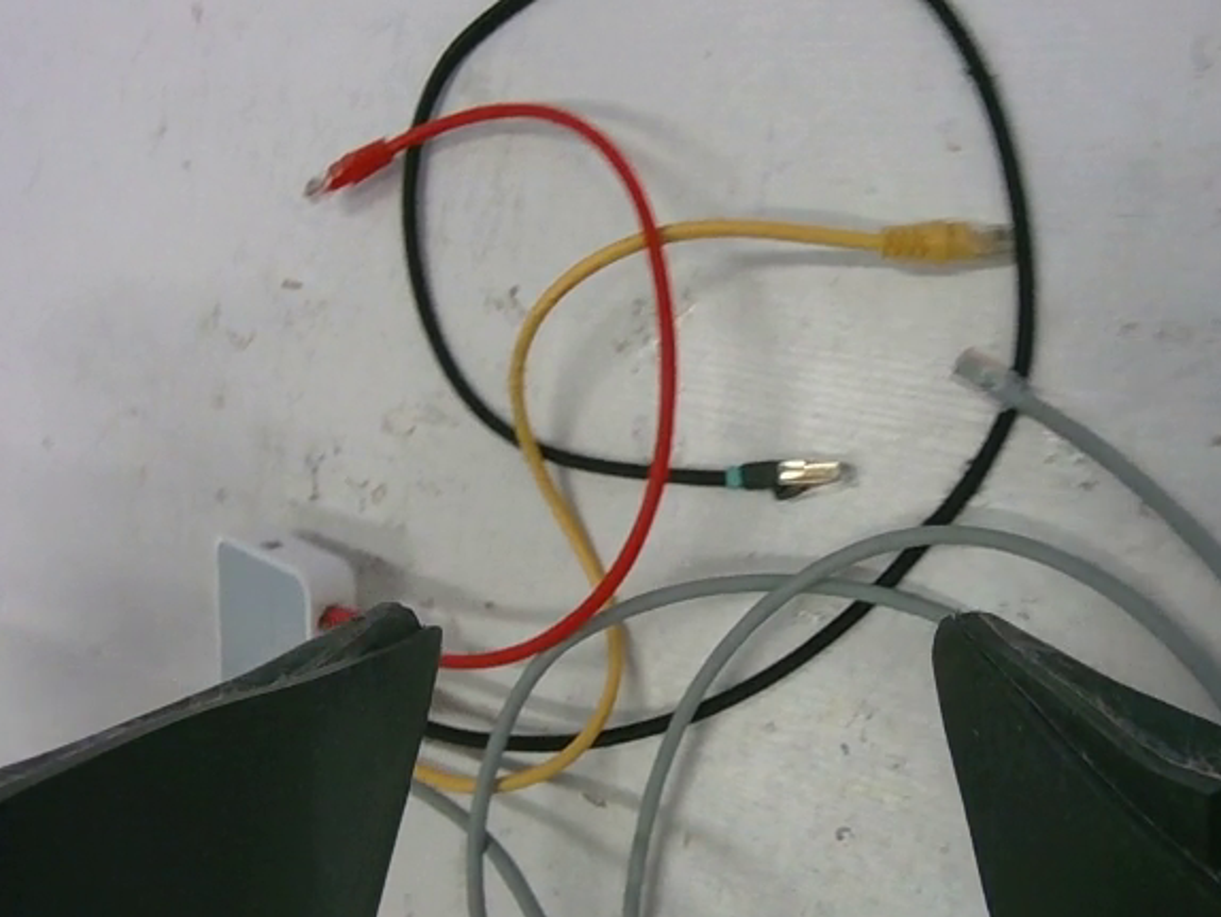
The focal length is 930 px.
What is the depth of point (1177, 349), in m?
0.293
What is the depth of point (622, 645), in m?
0.370
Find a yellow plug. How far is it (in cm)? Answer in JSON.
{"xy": [941, 239], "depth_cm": 30.7}
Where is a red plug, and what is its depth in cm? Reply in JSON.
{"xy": [371, 158], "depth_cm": 40.0}
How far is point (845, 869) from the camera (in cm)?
33.6
